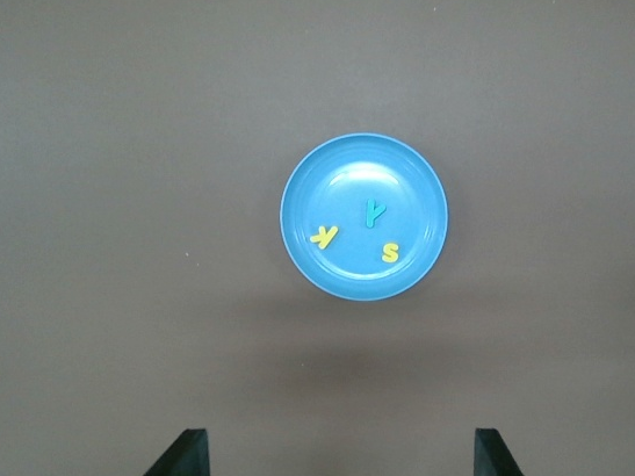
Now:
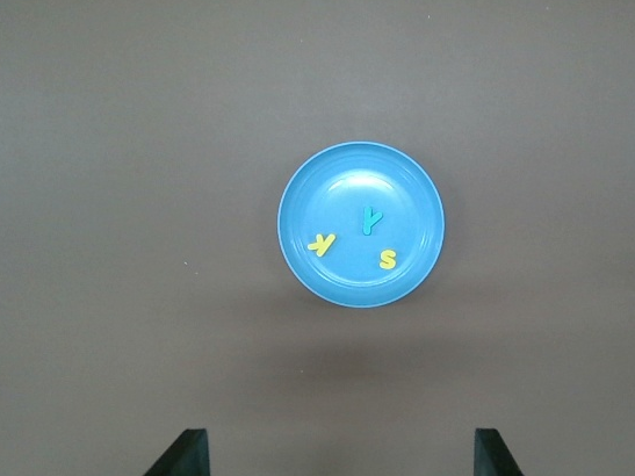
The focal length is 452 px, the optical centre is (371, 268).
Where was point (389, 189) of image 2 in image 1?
[393, 182]
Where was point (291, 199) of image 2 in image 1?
[294, 190]
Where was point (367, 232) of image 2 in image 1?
[370, 225]
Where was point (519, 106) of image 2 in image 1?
[524, 100]
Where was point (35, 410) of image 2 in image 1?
[33, 401]
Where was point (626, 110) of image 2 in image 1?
[631, 106]
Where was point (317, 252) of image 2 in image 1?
[319, 244]
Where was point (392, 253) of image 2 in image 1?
[395, 246]
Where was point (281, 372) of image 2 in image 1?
[282, 365]
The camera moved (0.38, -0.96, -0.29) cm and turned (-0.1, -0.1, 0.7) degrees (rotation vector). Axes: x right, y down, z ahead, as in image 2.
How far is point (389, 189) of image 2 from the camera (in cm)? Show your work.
Same point in image 1: (393, 182)
Lens distortion: small
Without the rotation = (393, 182) rotated by (0.1, 0.1, -0.7) degrees = (393, 181)
Shift in y = 181 - 189 = -8 px, too small to triangulate
Depth by eye ≈ 54.7 cm
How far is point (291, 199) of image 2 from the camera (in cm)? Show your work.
Same point in image 1: (294, 190)
Lens distortion: small
Without the rotation = (294, 190) rotated by (0.1, 0.1, -0.7) degrees = (294, 190)
Shift in y = 190 - 199 = -9 px, too small to triangulate
Depth by eye ≈ 53.5 cm
